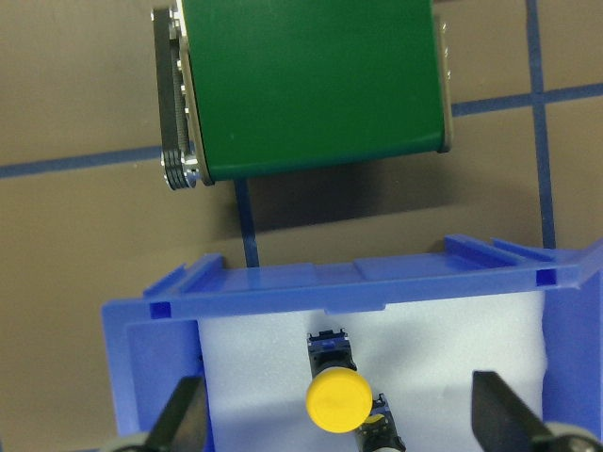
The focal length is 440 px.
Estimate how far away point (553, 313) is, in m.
0.322
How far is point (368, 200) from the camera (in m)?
0.347
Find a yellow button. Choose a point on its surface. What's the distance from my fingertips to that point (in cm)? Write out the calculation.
Where the fingertips would meet: pixel (335, 383), depth ≈ 16.0 cm
Yellow button: pixel (340, 395), depth ≈ 25.5 cm
Ahead = object depth − fingertip depth = 25.5 − 16.0 = 9.5 cm
Right of the fingertips ≈ 1.0 cm
Down from the fingertips ≈ 4.1 cm
Distance = √(ahead² + right² + down²) = √(9.5² + 1.0² + 4.1²) = 10.4 cm
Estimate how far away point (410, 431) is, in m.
0.337
